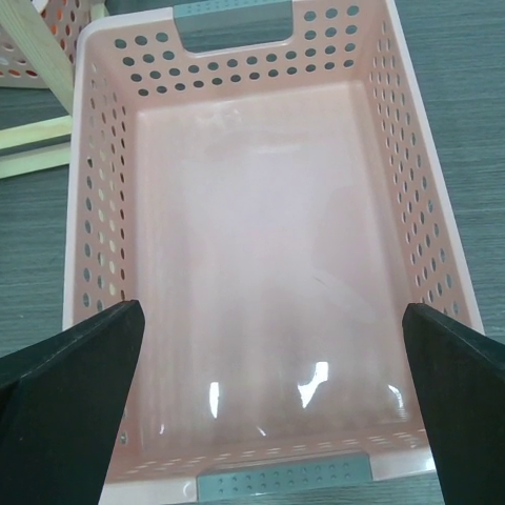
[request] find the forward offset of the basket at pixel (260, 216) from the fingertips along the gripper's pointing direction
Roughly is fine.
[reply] ~16 centimetres
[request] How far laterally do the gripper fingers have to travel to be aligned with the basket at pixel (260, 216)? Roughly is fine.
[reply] 1 centimetre to the left
